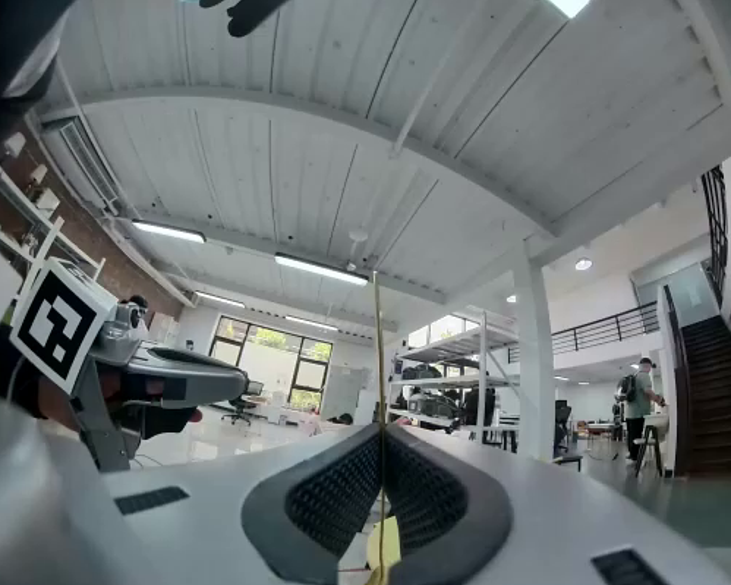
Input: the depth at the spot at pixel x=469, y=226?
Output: 2.1 meters.
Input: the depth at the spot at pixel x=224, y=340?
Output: 5.3 meters.
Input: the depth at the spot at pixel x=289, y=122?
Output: 1.4 meters.
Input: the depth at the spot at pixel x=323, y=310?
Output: 4.7 meters.
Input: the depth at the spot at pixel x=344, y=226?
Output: 2.5 meters.
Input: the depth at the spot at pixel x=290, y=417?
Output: 5.0 meters.
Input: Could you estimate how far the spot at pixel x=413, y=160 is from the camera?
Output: 1.5 meters.
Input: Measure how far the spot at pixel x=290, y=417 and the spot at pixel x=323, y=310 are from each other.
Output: 2.9 meters.
